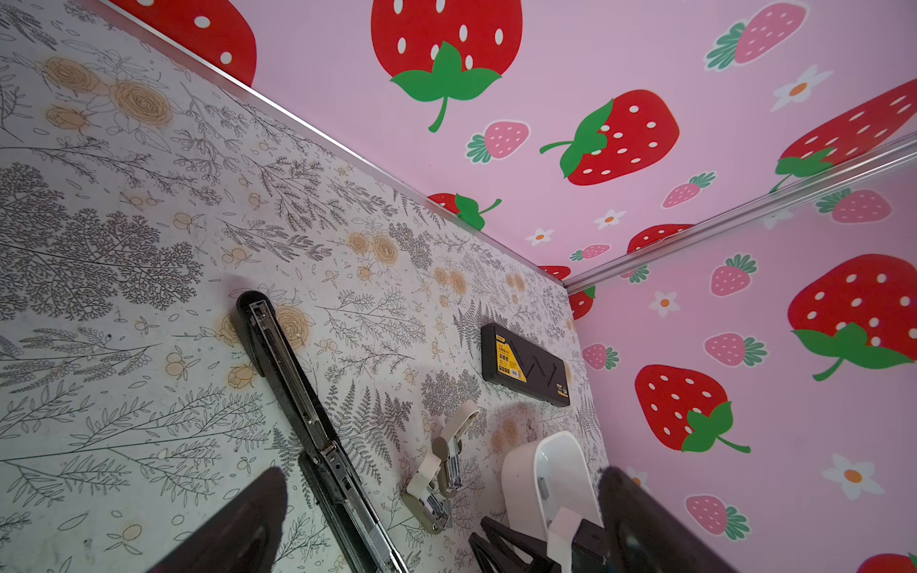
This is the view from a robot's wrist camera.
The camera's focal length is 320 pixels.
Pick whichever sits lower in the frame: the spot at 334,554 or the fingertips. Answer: The spot at 334,554
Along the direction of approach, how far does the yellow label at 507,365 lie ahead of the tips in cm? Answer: 35.7 cm
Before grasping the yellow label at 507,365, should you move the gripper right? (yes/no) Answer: Yes
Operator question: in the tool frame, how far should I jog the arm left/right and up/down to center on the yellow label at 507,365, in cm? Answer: Right: 10.6 cm and down: 23.2 cm
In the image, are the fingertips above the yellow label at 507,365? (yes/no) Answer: No
